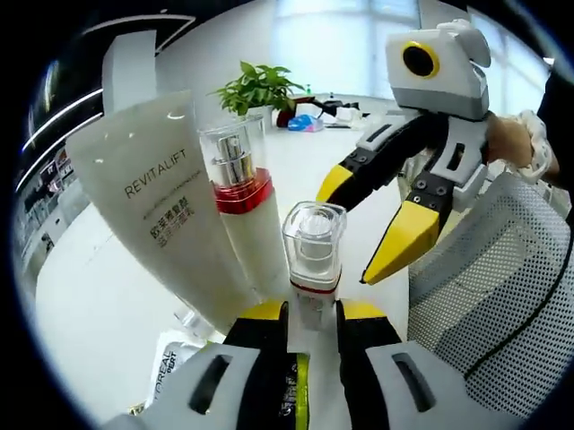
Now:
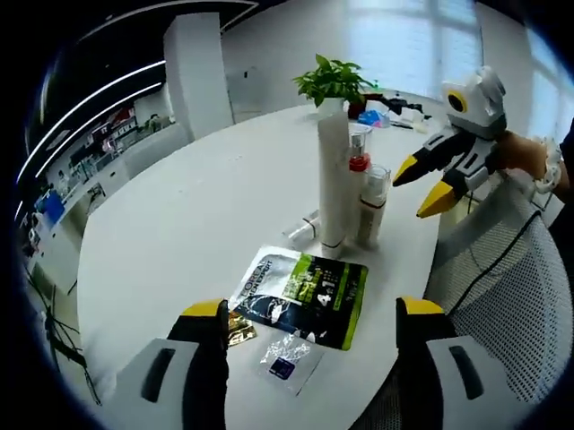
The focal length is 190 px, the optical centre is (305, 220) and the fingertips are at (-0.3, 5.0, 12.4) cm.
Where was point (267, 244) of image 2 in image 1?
[168, 326]
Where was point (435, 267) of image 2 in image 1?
[411, 312]
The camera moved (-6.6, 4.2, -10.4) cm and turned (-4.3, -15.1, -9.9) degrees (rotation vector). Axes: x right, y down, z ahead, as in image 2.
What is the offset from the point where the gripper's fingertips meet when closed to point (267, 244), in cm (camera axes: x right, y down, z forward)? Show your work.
Match in image 1: (168, 326)
Lens distortion: too large to triangulate
Depth ≈ 29.2 cm
Right of the camera = (x − centre x) × depth ÷ focal length = (267 − 305) × 29.2 ÷ 190 = -5.8 cm
Down from the camera = (y − centre y) × depth ÷ focal length = (244 − 220) × 29.2 ÷ 190 = 3.7 cm
From the fingertips = (right, down, depth) − fingertips = (-5.8, 3.7, 29.2) − (-0.3, 5.0, 12.4) = (-5.5, -1.3, 16.8) cm
Between the fingers? no
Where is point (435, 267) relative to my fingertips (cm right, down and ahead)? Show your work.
Match in image 1: (411, 312)
Lens distortion: too large to triangulate
Depth ≈ 24.8 cm
Right of the camera ≈ 21.1 cm
Down from the camera ≈ 7.6 cm
From the fingertips = (right, down, depth) − fingertips = (21.1, 7.6, 24.8) − (-0.3, 5.0, 12.4) = (21.4, 2.6, 12.4) cm
Between the fingers? no
